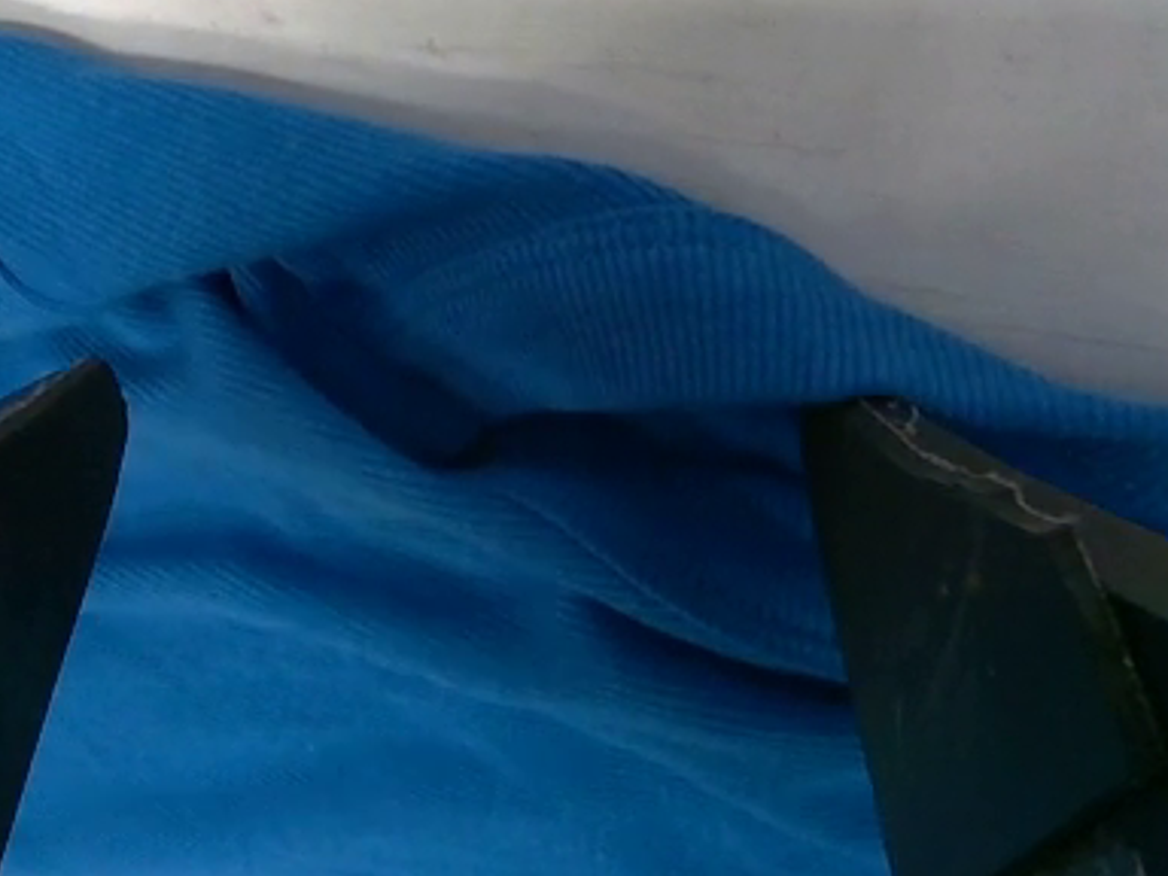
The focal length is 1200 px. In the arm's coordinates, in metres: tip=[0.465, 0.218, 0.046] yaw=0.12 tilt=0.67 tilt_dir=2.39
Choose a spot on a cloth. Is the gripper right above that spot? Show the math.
Cloth: at (451, 682)
Where the gripper would land: (513, 352)
Error right in the picture ~ -0.005 m
Error up in the picture ~ -0.053 m
Picture right, in the arm's axes = (cos(yaw), sin(yaw)) = (cos(0.12), sin(0.12)) = (0.993, 0.120)
Picture up, in the arm's axes = (-sin(yaw), cos(yaw)) = (-0.120, 0.993)
Move = error right * picture right + error up * picture up = -0.005 * (0.993, 0.120) + (-0.053) * (-0.120, 0.993) = (0.001, -0.053) m
Goal = tip + move = (0.465, 0.218) + (0.001, -0.053) = (0.466, 0.165) m
Distance to move = sqrt(0.001**2 + (-0.053)**2) = 0.053 m
Lined up (within 0.02 m)? 0.053 >= 0.02, so no
